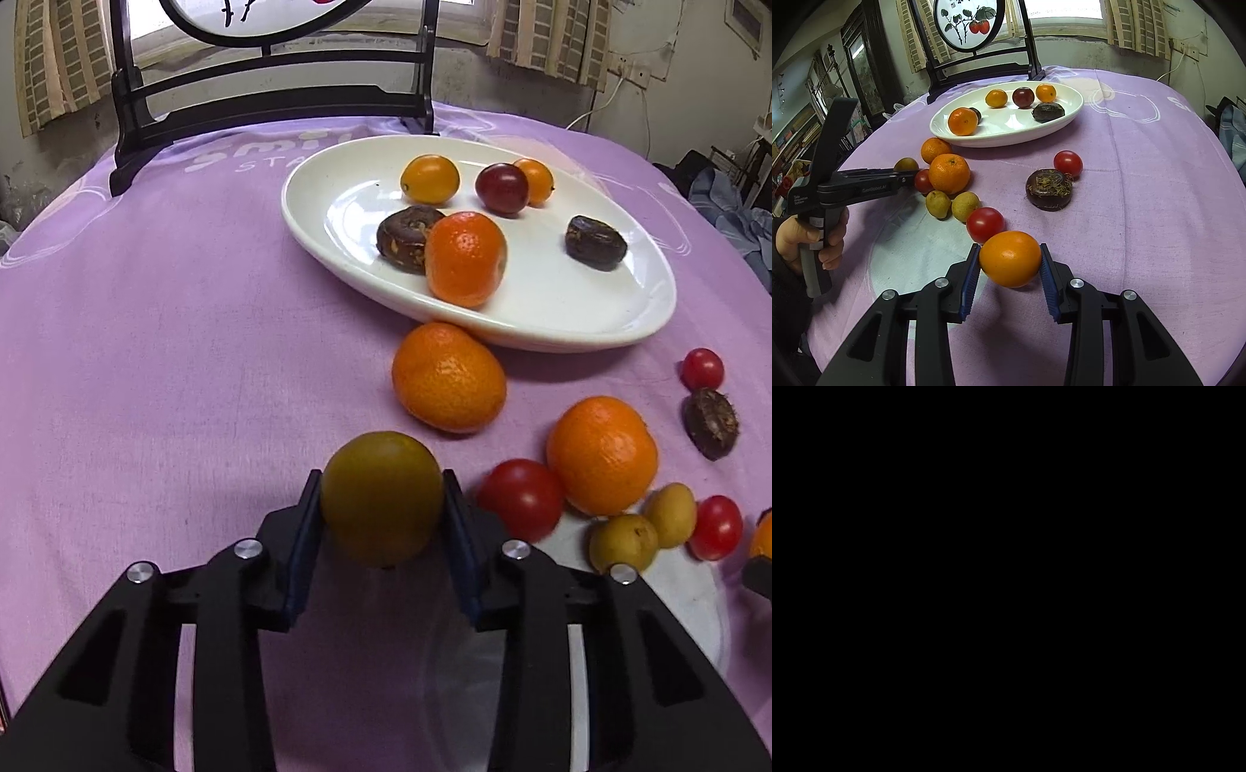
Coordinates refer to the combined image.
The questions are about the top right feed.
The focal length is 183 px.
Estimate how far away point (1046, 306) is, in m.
0.110
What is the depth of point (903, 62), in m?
1.000
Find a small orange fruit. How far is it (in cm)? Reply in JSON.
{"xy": [1010, 259], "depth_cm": 9.5}
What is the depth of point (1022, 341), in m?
0.096
